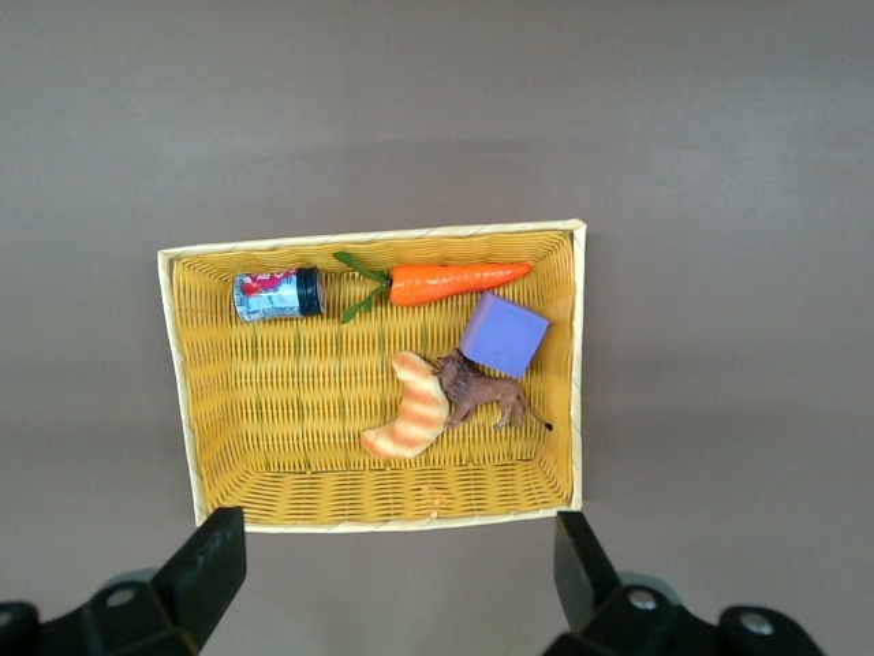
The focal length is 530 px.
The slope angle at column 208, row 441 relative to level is 73 degrees.
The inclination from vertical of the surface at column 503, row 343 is 90 degrees.
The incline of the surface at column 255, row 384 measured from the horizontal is 0 degrees.
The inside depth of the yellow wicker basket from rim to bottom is 2.6 inches.
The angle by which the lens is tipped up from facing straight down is 9 degrees.
